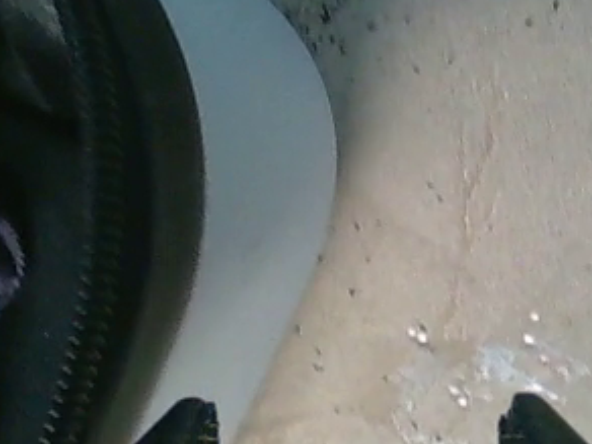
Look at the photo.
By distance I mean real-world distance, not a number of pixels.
d(point (92, 110), point (532, 71)) - 0.11 metres
d(point (378, 317), point (270, 406)) - 0.04 metres
d(point (584, 100), point (410, 363)) - 0.07 metres
depth at point (410, 363) - 0.19 metres
point (378, 317) observed depth - 0.19 metres
depth reading for point (270, 406) - 0.21 metres
point (584, 100) depth from viewpoint - 0.17 metres
far object point (532, 71) vs point (181, 440) - point (532, 71)
